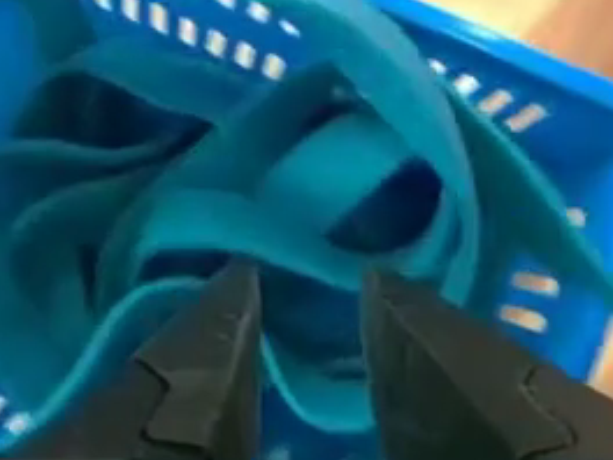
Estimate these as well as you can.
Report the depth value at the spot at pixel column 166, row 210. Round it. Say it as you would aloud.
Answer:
six inches
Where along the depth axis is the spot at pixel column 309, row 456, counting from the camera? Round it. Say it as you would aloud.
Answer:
seven inches
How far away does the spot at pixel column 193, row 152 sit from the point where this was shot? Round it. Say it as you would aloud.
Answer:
six inches
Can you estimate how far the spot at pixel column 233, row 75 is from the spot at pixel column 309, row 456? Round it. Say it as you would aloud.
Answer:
three inches
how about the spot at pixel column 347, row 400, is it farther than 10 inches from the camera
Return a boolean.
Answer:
false
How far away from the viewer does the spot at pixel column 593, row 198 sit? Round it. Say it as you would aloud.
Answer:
six inches
